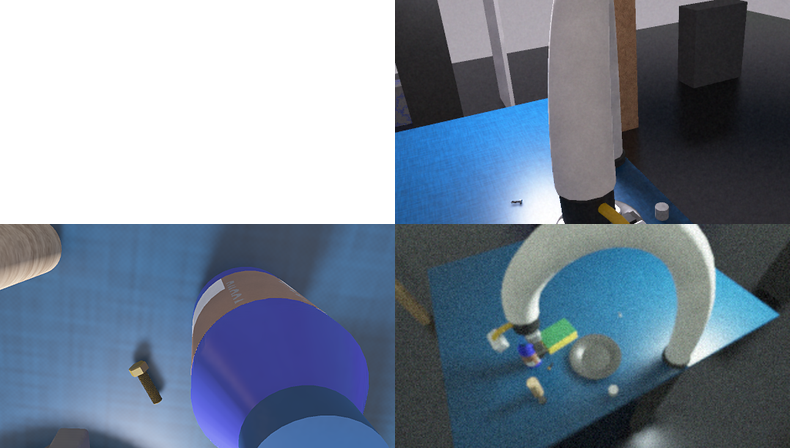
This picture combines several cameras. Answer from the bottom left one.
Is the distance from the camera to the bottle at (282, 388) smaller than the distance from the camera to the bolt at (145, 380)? yep
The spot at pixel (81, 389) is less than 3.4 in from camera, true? nope
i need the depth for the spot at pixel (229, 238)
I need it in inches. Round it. about 7 in
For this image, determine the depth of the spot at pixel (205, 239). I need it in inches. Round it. about 7 in
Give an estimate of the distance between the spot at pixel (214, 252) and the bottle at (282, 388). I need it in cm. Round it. about 11 cm
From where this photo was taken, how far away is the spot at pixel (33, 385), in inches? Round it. about 8 in
